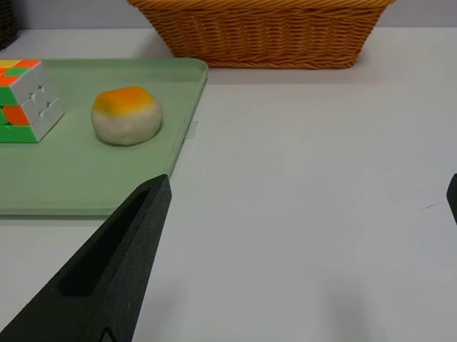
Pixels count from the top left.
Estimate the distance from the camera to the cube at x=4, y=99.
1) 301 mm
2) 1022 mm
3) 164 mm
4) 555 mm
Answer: 1
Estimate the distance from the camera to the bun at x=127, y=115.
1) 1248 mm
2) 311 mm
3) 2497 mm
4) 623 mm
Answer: 2
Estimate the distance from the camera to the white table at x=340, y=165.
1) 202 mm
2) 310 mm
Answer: 2
